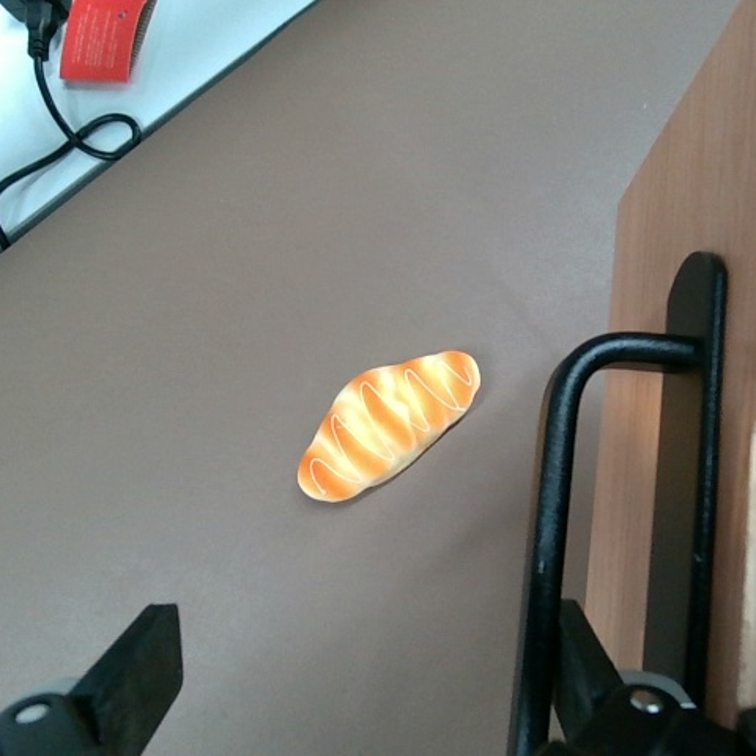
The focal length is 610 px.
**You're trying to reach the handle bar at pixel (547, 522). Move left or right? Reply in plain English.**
right

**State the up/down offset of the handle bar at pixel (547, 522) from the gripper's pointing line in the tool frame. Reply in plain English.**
The handle bar at pixel (547, 522) is 26 millimetres up.

